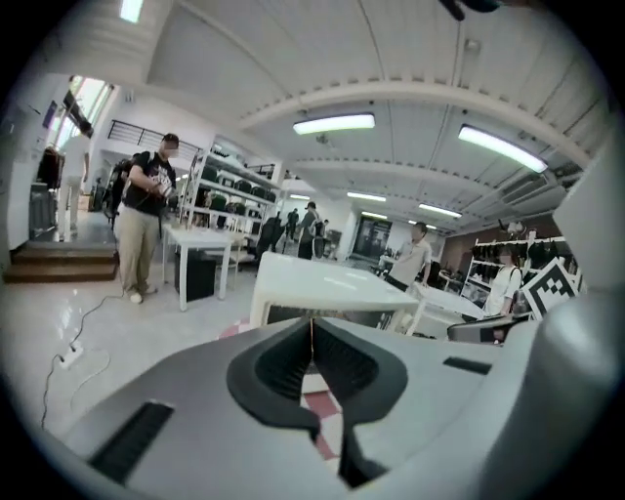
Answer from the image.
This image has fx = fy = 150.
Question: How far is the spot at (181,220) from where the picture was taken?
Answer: around 2.01 m

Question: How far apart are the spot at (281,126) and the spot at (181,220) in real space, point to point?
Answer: around 2.50 m

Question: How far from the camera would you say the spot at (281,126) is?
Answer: around 2.30 m

